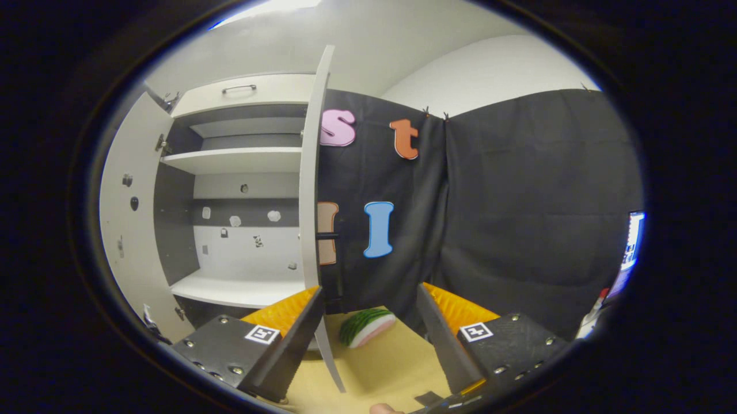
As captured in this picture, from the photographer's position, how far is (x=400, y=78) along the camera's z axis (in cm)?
173.9

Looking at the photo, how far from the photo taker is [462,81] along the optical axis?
101.8cm

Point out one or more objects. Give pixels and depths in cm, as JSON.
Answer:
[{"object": "cabinet shelves", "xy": [239, 158], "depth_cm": 39.2}, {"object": "watermelon-slice toy", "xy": [365, 326], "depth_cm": 65.2}]

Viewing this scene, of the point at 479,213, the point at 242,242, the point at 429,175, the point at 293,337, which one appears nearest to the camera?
the point at 293,337

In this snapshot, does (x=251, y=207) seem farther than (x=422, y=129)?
No

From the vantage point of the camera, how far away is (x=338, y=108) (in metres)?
0.80

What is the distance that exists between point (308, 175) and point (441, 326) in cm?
18.9

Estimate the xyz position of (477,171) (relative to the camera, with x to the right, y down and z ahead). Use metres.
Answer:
(0.586, -0.245, 0.861)

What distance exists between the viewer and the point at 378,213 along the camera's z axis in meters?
0.91

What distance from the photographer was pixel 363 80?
1.80 metres

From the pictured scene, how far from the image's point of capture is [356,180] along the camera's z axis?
85.1 cm

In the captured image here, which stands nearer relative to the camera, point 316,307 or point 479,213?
point 316,307

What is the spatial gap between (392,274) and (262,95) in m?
1.08

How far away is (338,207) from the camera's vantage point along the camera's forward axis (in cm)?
83.0

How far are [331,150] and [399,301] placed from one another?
3.444ft

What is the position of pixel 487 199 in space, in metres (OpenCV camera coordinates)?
(0.607, -0.071, 0.814)

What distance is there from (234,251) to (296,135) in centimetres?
58.4

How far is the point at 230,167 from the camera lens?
0.47 metres
